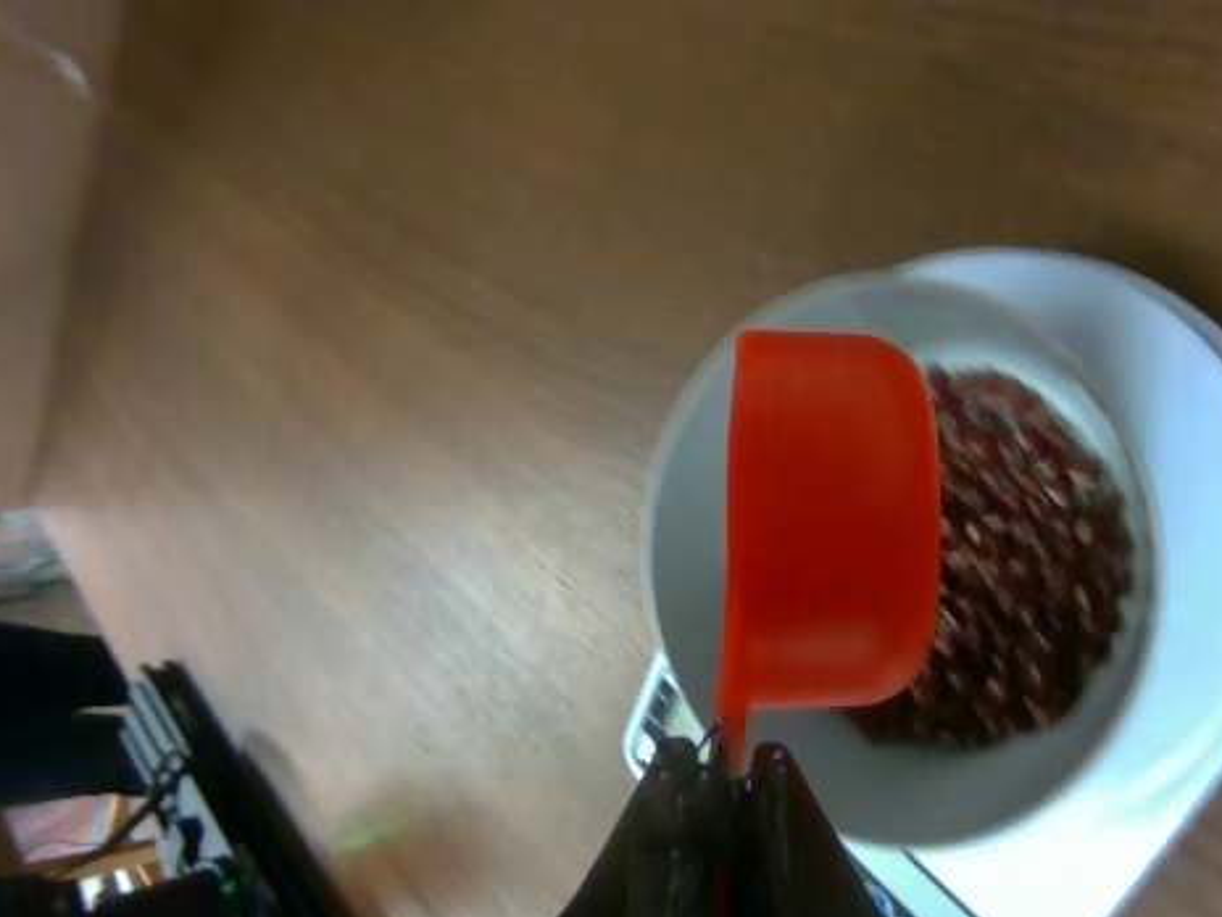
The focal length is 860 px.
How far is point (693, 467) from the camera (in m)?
0.22
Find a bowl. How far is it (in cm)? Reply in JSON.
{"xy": [907, 794], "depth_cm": 19.2}
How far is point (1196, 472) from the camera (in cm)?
18.4
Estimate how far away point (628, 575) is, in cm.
33.7
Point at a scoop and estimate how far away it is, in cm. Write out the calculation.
Position in the image: (830, 620)
Edge pixels: (827, 705), (839, 336)
Size in pixels = √((839 - 827)² + (705 - 336)²) = 369 px
Physical size ≈ 5.8 cm
Distance = focal length · physical size / size in pixels = 860 · 5.8 / 369 = 13.5 cm
